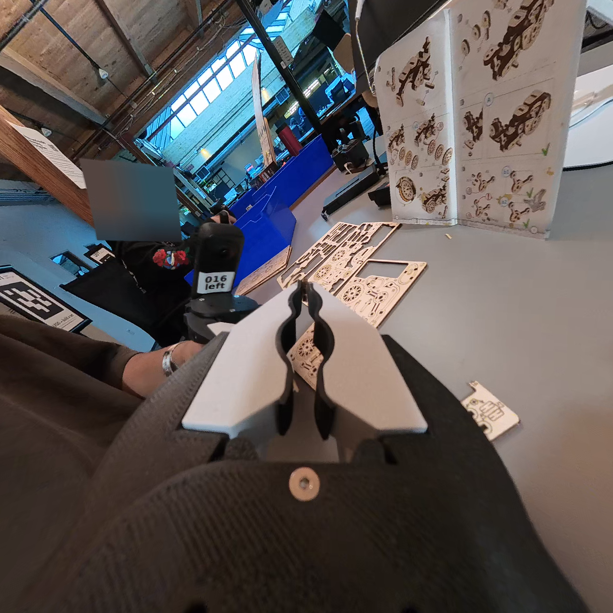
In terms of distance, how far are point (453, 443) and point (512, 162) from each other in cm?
22.6

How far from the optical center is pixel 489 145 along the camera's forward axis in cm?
20.3

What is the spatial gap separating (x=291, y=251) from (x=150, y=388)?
36.5 cm

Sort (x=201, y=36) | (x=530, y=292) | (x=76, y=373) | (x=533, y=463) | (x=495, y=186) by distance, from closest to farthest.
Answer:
(x=533, y=463) < (x=530, y=292) < (x=495, y=186) < (x=76, y=373) < (x=201, y=36)

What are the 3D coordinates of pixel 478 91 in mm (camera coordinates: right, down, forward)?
(130, -162, 194)

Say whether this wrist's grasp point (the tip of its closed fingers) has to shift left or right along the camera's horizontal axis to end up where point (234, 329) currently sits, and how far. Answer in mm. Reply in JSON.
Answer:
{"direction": "left", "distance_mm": 27}

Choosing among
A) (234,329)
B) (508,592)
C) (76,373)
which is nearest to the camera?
(508,592)

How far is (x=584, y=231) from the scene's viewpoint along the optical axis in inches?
6.93

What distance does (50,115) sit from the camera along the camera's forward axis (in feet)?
13.132

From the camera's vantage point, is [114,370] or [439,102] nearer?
[439,102]

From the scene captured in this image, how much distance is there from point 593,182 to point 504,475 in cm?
26.3

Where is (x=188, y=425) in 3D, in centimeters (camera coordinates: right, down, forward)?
(-3.0, 3.0, 6.4)

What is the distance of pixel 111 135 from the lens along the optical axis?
4.966 meters

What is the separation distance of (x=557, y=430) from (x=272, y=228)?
21.24 inches

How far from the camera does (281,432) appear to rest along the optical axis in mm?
77

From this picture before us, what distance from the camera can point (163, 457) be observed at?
0.058 m

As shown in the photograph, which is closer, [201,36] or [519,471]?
[519,471]

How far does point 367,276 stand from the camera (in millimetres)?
312

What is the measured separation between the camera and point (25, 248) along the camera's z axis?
359.9 cm

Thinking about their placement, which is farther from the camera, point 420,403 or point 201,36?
point 201,36

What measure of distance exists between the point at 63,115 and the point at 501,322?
6547 millimetres

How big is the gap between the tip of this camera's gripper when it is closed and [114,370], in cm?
39.9

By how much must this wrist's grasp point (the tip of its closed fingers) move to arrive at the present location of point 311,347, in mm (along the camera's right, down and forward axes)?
(5, 60, 131)

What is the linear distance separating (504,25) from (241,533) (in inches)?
11.17

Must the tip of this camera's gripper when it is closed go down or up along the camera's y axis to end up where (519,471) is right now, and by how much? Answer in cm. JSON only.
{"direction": "down", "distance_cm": 9.1}

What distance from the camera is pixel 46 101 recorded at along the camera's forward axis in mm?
3737

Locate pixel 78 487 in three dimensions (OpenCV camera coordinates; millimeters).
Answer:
(-209, 166, 236)
